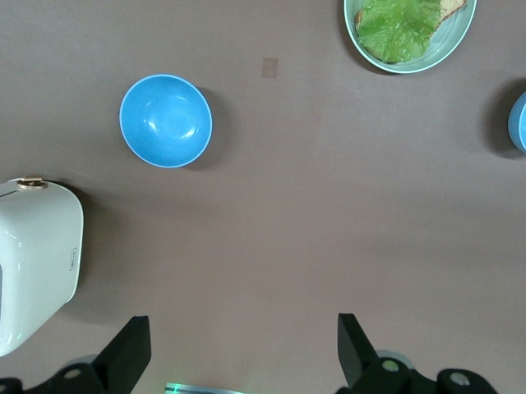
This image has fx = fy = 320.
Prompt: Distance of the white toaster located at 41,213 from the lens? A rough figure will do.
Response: about 0.45 m

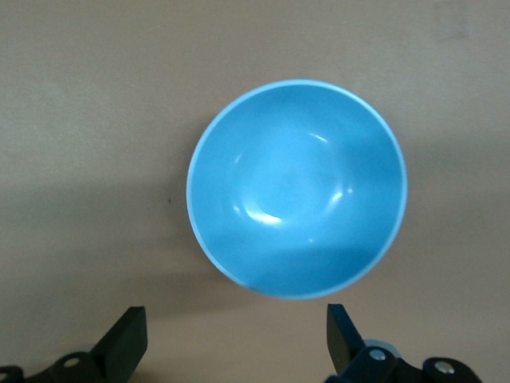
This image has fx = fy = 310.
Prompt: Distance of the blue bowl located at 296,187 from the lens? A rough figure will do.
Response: about 0.24 m

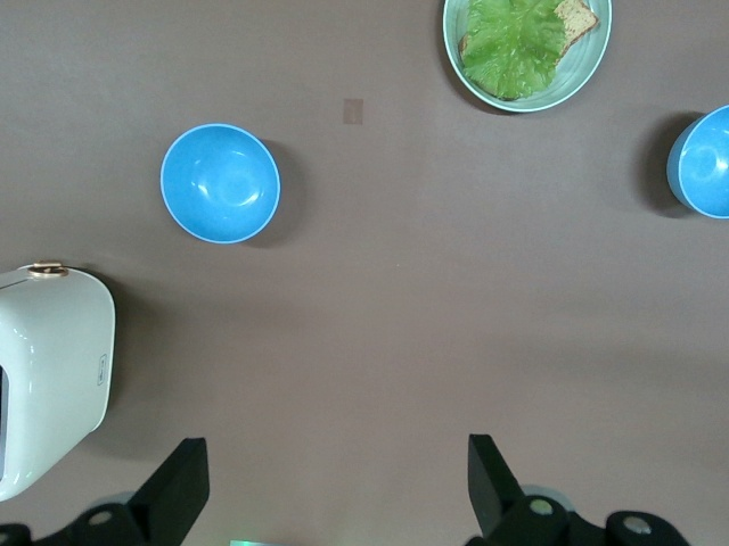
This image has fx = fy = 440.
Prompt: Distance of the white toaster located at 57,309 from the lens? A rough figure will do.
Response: about 0.48 m

